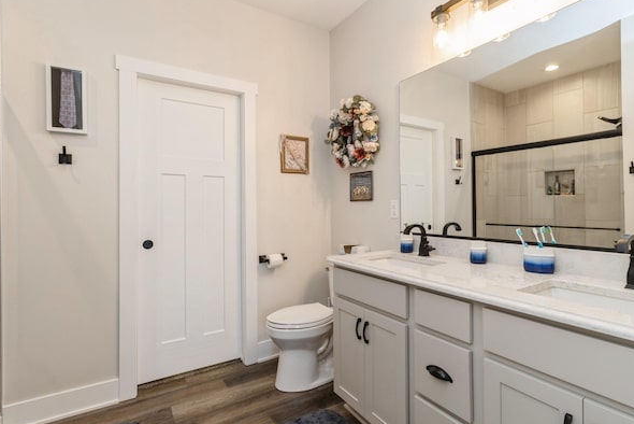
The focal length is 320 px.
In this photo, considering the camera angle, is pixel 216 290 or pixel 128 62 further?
pixel 216 290

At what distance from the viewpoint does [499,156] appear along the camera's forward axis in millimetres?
1656

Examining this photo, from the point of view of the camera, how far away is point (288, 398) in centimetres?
201

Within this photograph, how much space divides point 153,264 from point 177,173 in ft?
2.13

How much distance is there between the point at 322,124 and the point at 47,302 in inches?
89.4

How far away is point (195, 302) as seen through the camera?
239 centimetres

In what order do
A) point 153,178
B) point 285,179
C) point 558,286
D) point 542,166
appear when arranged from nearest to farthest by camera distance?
point 558,286 → point 542,166 → point 153,178 → point 285,179

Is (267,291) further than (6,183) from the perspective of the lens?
Yes

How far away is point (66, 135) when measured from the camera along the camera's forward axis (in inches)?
76.1

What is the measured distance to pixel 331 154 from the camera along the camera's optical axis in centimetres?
287

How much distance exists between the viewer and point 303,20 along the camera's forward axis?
2.75m

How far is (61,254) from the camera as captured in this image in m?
1.92

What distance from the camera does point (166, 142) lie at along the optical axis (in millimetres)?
2301

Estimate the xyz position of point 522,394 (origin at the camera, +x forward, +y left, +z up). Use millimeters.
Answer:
(971, -637, -563)

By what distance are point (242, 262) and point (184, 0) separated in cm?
190

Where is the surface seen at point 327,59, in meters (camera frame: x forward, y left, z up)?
(2.91, -0.10, 1.36)

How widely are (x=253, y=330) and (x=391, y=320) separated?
1391 mm

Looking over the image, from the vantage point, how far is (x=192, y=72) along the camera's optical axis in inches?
91.0

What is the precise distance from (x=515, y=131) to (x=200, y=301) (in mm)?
2285

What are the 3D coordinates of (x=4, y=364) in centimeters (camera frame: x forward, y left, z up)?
(178, 168, -82)

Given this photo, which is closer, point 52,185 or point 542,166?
point 542,166

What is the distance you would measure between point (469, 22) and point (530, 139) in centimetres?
79

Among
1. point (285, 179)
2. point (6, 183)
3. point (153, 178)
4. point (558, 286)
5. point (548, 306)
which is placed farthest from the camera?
point (285, 179)
